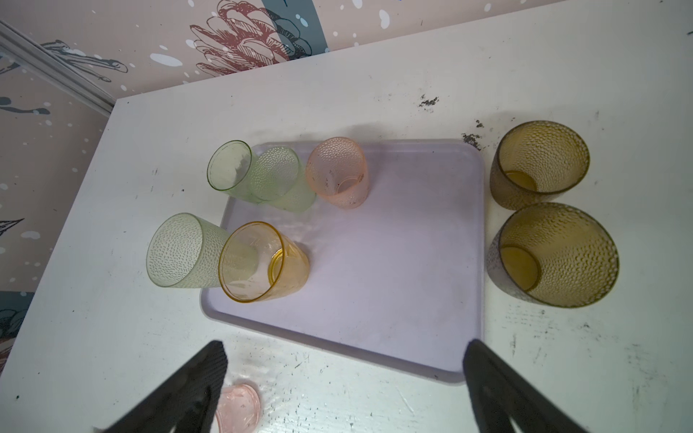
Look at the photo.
In a sideways sweep starting at the far left edge of the camera view, does the gripper line up with the frosted tumbler at pixel (186,244) before or after its current spot? before
For the longest reach from an image edge to the frosted tumbler at pixel (186,244), should the arm enter from the left or right edge? right
